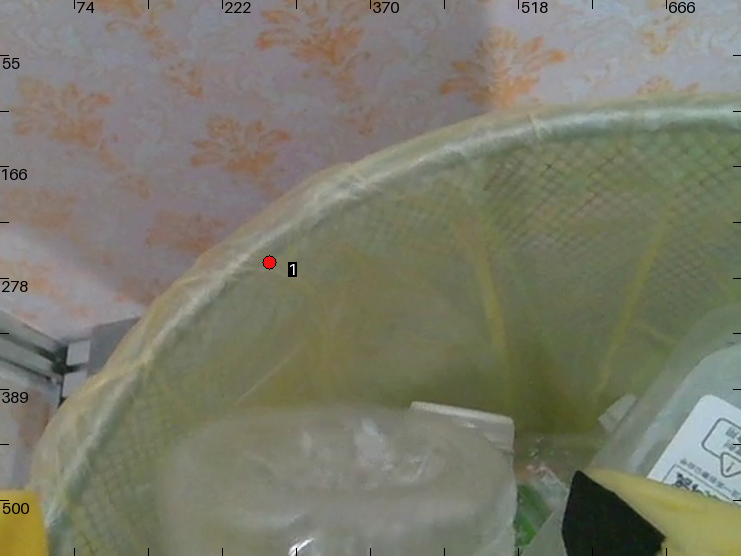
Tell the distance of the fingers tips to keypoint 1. Estimated at 74 mm.
